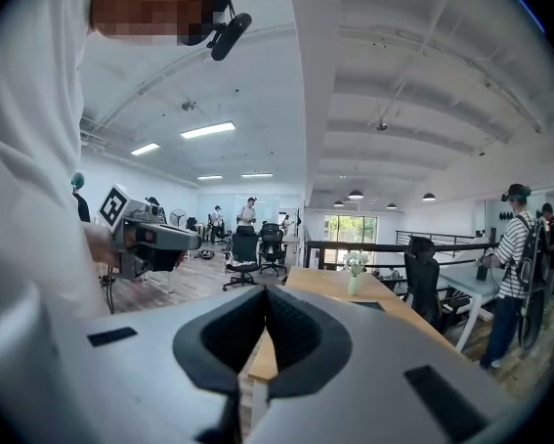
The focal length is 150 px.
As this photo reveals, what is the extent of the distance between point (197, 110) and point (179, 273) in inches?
143.48

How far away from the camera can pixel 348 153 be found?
441.8cm

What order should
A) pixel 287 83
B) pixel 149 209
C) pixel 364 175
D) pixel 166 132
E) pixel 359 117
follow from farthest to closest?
pixel 364 175
pixel 166 132
pixel 359 117
pixel 287 83
pixel 149 209

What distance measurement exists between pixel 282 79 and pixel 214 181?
490.4 centimetres

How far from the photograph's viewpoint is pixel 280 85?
2.087m

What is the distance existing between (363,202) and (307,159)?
5.316m

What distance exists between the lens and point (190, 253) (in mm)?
3962

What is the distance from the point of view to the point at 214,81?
6.187 feet

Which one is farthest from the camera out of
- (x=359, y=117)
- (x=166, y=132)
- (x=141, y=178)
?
(x=141, y=178)

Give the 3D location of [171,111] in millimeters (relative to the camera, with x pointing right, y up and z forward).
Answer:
(-2481, 2610, 2478)

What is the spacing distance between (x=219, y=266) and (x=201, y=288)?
1.197 meters

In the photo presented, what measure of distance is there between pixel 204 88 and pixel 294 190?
4.525 meters

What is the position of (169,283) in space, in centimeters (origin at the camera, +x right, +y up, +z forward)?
(-162.6, -96.2, 185.9)

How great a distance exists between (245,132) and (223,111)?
0.977 m

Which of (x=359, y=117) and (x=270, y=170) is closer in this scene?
(x=359, y=117)

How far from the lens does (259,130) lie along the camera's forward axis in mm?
3569

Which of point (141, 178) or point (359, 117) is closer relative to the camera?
point (359, 117)

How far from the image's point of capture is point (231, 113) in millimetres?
2850

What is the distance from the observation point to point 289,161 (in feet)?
18.083

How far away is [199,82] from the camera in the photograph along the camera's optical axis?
1.850 m

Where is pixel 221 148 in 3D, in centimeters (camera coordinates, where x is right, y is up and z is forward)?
(-189.8, 254.0, 451.6)

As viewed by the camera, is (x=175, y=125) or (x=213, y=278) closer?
(x=213, y=278)

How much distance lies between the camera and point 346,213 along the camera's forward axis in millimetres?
6162
